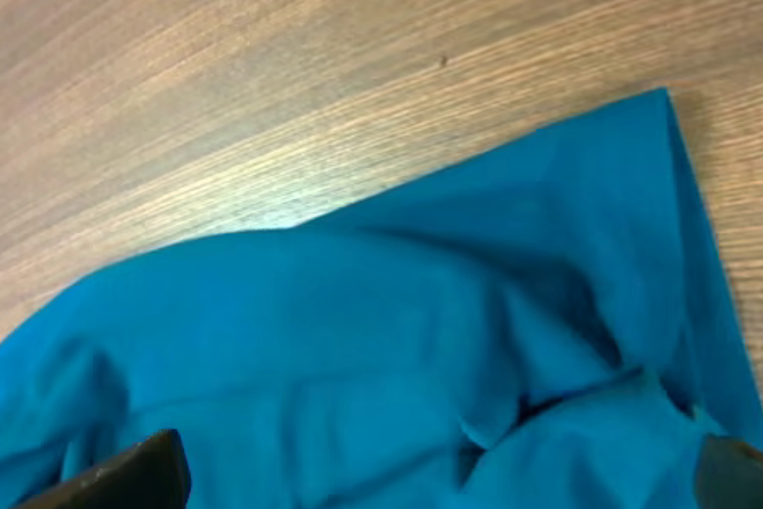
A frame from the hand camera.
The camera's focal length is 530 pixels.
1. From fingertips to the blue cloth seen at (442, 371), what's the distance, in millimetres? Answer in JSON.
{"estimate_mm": 130}
